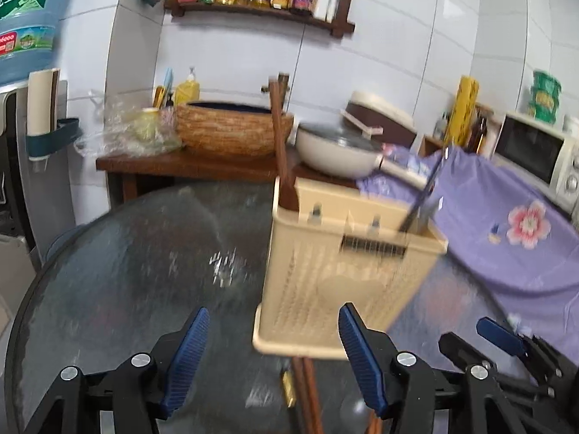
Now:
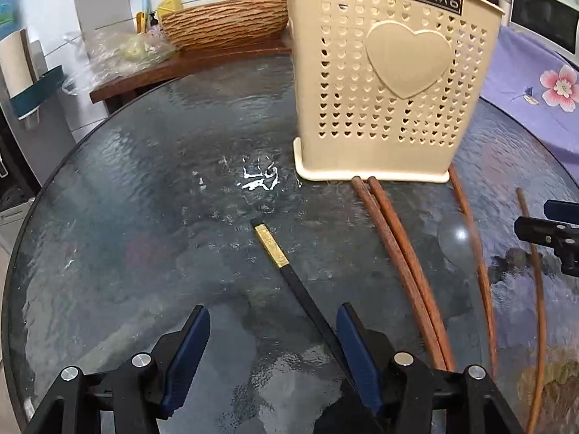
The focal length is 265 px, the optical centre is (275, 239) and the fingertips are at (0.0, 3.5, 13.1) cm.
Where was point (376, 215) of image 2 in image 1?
[300, 385]
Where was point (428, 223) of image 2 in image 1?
[339, 394]
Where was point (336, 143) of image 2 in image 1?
[284, 330]
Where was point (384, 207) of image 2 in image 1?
[308, 381]
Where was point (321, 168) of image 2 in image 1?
[270, 341]
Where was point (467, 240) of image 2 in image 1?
[363, 409]
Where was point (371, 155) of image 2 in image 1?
[308, 340]
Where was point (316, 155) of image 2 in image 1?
[268, 333]
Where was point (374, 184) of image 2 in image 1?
[306, 360]
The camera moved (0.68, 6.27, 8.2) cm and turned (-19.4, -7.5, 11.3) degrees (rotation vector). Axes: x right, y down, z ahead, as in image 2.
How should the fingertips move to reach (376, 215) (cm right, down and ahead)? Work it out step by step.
Match in image 1: (300, 385)
Lens distortion: too large to triangulate
Depth ≈ 16.1 cm
Right of the camera ≈ 6.5 cm
Down from the camera ≈ -1.6 cm
From the fingertips = (right, down, depth) - fingertips = (6.5, -1.6, 16.1) - (0.0, 3.5, 13.1) = (6.5, -5.1, 3.0) cm
If I closed now, would that point be between the fingertips? no
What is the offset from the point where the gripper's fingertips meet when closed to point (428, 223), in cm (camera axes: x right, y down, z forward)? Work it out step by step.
Match in image 1: (339, 394)
Lens distortion: too large to triangulate
Depth ≈ 16.3 cm
Right of the camera ≈ 10.8 cm
Down from the camera ≈ -1.1 cm
From the fingertips = (right, down, depth) - fingertips = (10.8, -1.1, 16.3) - (0.0, 3.5, 13.1) = (10.8, -4.6, 3.2) cm
If I closed now, would that point be between the fingertips? no
